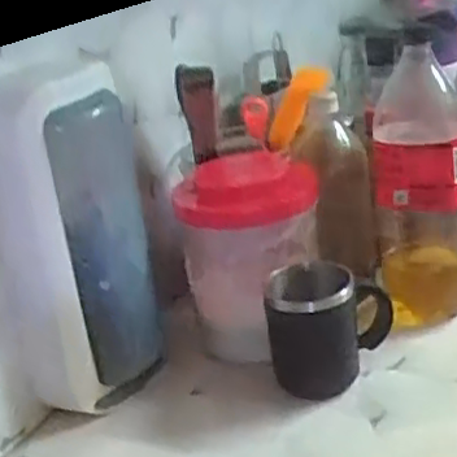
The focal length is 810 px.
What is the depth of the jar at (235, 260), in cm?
84.2
